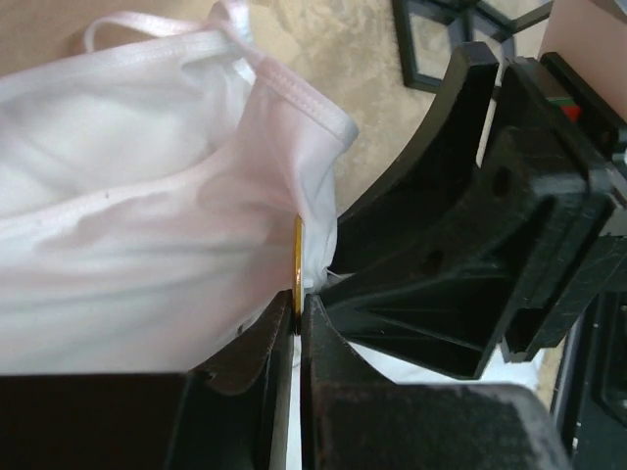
Operator: What's the distance to the point at (x=119, y=163) from the camera position? Answer in a sentence.
Robot: The point at (x=119, y=163) appears at a camera distance of 16.1 cm.
Operator: What's the distance to the point at (x=265, y=379) from the camera position? Answer in a sentence.
Robot: The point at (x=265, y=379) appears at a camera distance of 7.1 cm.
Operator: What's the distance to the point at (x=117, y=27) from the camera position? Answer in a sentence.
Robot: The point at (x=117, y=27) appears at a camera distance of 17.0 cm.
